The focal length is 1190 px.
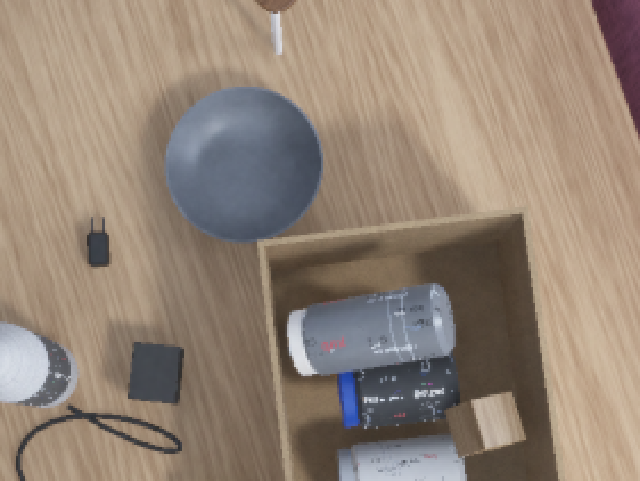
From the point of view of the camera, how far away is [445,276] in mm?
1323

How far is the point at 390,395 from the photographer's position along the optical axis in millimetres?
1175

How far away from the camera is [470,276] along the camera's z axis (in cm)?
132.3

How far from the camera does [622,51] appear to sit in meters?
1.454

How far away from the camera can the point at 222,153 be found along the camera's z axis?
134.5 cm

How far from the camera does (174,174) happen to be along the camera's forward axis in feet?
4.316

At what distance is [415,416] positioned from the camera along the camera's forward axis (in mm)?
1188

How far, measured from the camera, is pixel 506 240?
1261 millimetres

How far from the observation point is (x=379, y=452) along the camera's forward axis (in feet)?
4.028
